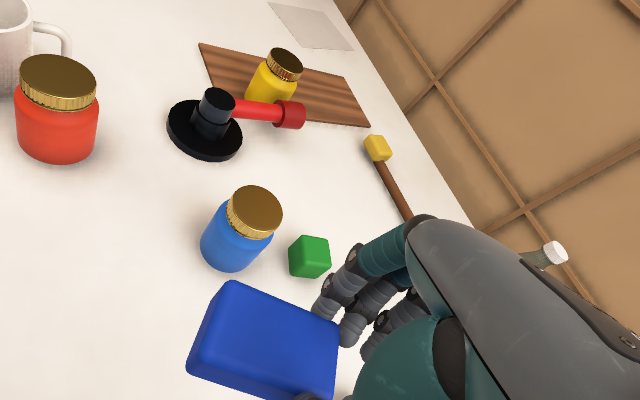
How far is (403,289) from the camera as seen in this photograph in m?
0.187

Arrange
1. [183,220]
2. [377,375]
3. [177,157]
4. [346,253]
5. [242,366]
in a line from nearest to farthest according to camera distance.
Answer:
[377,375] → [242,366] → [183,220] → [177,157] → [346,253]

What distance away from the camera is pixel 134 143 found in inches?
17.88

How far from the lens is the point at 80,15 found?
0.524 meters

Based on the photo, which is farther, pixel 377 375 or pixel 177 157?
pixel 177 157

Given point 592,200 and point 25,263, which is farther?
point 592,200

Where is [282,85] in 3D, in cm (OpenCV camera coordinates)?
(-6.0, -18.4, 56.1)

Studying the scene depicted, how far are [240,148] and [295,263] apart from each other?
0.210 metres

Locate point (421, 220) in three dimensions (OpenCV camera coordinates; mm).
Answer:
(40, 8, 139)

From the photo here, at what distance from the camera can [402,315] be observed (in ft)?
0.611

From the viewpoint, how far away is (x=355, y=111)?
0.794 metres

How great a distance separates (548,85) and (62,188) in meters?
0.876

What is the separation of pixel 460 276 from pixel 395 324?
101 mm

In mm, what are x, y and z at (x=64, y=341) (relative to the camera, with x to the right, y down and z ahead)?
(-225, 125, 308)

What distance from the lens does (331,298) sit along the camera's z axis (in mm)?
188

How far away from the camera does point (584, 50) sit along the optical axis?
0.692m

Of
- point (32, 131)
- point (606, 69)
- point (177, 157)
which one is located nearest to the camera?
point (32, 131)

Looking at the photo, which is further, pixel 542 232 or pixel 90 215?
pixel 542 232

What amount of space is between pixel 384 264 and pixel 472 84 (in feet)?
2.795

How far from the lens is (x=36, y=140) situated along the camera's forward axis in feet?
1.158

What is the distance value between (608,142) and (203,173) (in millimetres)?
742

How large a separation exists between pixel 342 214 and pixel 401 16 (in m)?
0.728

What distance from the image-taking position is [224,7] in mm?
753
